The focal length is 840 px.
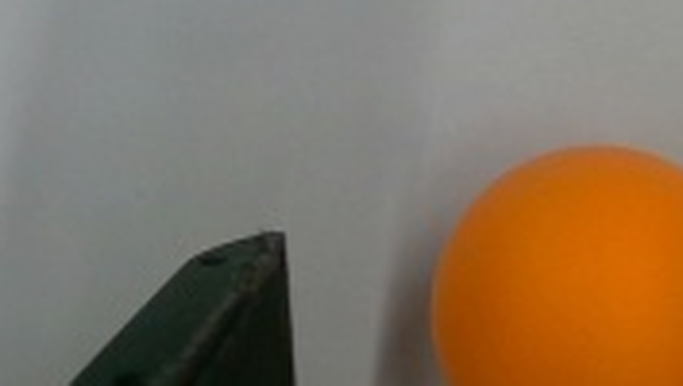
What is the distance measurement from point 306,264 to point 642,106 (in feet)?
0.189

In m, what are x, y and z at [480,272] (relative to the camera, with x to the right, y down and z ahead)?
(0.015, 0.009, 0.091)

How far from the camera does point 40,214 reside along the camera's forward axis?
147mm

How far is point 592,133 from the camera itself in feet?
0.410

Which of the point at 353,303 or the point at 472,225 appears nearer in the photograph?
the point at 472,225

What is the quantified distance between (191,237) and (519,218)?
66 millimetres

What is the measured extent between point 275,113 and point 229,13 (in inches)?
0.75

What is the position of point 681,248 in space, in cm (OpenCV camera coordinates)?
(3.6, 0.6, 8.4)

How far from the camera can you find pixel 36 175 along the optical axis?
0.488ft

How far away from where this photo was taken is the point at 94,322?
141 mm

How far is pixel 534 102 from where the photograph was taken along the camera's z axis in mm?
128

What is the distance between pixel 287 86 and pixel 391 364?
0.048m

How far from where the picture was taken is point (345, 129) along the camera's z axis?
136 mm

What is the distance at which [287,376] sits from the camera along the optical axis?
0.098m

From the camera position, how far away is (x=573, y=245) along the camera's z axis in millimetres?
85

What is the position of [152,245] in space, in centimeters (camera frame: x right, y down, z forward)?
(-2.9, 0.9, 14.1)

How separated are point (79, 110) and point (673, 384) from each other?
107mm

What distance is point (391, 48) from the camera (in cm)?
13.6

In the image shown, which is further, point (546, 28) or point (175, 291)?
point (546, 28)

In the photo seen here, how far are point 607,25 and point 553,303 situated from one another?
60 mm
